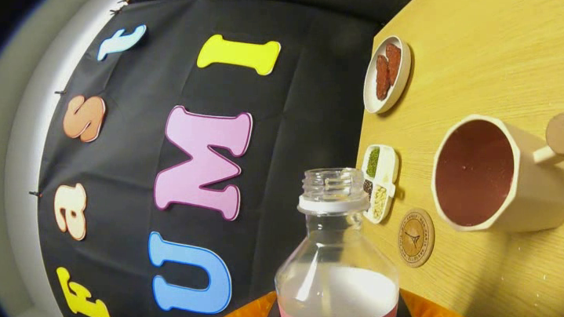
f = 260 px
Locate a round wooden coaster with one point. Answer not visible if you can't see it.

(416, 236)

If you stretched a string from pixel (431, 291) straight to pixel (331, 229), how long would it be? Roughly is fine. Reply in plain English.

Straight-line distance, pixel (431, 291) to pixel (331, 229): 30 centimeters.

How much distance separates the camera from pixel (455, 80)? Roughly is fine. Reply in plain English.

Judging by eye, pixel (455, 80) is 34 centimeters from the camera.

